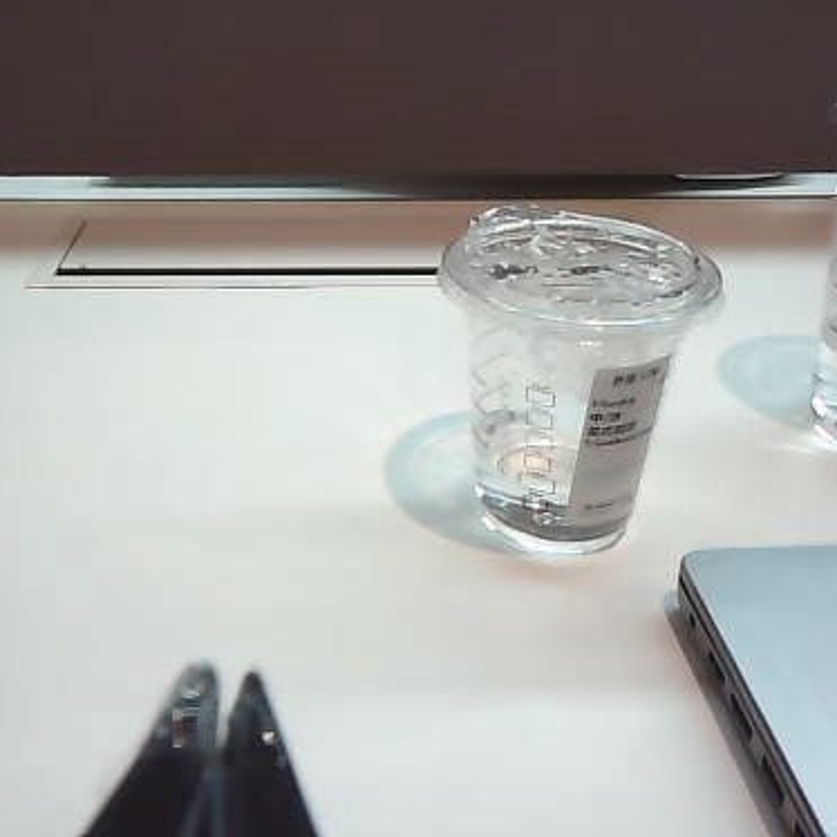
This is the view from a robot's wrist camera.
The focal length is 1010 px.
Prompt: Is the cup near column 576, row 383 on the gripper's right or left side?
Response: right

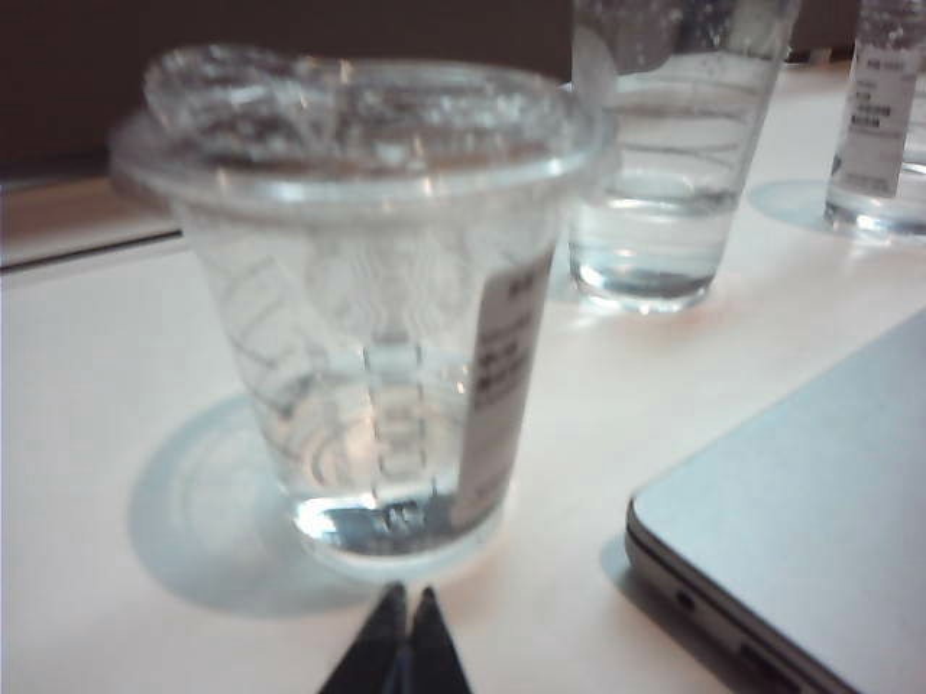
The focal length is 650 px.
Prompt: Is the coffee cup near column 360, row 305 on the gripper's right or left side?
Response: left

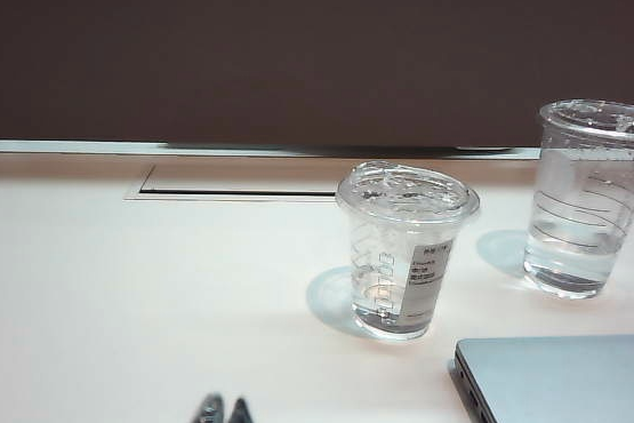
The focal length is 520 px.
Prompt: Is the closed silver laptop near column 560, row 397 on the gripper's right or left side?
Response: right

